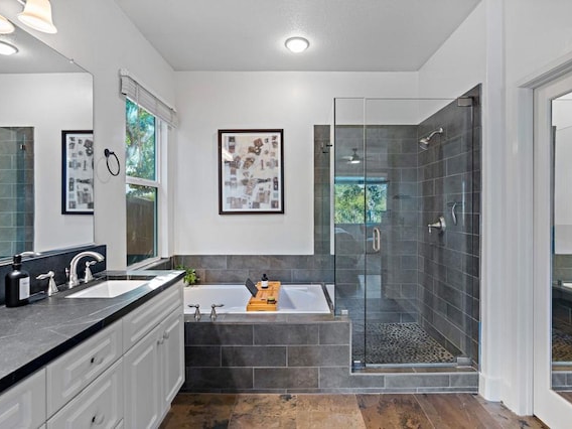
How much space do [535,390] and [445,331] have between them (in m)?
0.81

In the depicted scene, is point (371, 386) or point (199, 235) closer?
point (371, 386)

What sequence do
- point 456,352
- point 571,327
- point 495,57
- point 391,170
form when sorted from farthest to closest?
point 391,170
point 456,352
point 495,57
point 571,327

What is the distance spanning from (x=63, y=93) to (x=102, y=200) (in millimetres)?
682

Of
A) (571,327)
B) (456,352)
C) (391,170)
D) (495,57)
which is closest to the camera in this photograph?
(571,327)

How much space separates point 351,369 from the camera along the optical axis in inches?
95.0

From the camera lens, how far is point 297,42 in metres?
2.87

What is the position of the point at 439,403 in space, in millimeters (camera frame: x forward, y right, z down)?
(2266, 1043, 1282)

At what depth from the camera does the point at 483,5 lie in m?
2.34

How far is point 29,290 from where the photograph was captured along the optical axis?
1.56 meters

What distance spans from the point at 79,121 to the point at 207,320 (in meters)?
1.52

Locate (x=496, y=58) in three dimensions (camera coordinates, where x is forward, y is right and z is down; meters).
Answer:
(2.26, 1.43, -1.06)

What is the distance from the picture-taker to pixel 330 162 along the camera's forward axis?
10.8ft

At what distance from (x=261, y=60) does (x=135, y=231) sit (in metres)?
1.98

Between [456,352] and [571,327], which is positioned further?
[456,352]

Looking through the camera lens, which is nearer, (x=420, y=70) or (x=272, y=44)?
(x=272, y=44)

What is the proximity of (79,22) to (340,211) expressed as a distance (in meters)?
2.31

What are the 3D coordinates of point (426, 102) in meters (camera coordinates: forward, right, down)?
(3.18, 1.34, -1.07)

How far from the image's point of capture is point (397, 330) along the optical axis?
10.4 feet

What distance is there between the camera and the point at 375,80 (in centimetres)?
355

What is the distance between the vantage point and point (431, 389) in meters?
2.40

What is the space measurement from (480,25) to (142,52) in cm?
262

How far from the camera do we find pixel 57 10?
72.5 inches
